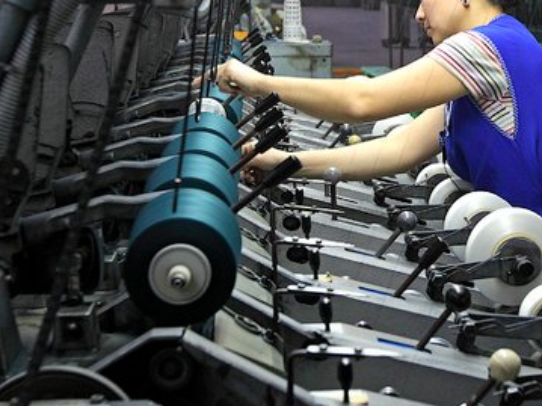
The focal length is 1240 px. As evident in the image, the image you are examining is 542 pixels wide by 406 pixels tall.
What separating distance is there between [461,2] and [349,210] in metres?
1.61

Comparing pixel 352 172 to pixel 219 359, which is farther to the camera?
pixel 352 172

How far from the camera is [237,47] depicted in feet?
20.7

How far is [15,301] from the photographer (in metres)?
2.22

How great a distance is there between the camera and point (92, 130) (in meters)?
3.19

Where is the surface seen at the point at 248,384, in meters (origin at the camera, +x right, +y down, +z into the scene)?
(-0.03, 0.25, 1.74)

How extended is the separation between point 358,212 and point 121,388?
2.61 metres

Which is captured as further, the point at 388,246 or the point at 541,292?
the point at 388,246

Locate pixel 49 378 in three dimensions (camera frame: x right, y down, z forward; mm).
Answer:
(-289, 228, 1623)

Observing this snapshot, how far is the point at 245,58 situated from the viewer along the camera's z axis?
5.73 m

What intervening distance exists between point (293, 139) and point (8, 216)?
4.08m

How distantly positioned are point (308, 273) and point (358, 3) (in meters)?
36.2

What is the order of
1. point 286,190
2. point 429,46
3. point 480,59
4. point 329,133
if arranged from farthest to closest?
point 429,46 → point 329,133 → point 286,190 → point 480,59

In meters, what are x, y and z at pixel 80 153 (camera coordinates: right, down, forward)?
(-0.47, -0.12, 3.06)

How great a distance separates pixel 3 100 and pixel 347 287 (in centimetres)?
176

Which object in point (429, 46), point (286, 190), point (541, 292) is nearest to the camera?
point (541, 292)

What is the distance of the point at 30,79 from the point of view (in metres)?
1.24

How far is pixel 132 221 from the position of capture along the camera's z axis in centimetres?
205

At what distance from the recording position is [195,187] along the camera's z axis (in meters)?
1.85

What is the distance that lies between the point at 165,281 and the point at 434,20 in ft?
4.75

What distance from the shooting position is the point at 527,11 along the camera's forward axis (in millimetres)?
12576

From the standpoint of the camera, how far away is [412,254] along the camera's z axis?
3252mm

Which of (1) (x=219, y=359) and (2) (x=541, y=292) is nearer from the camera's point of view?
(1) (x=219, y=359)
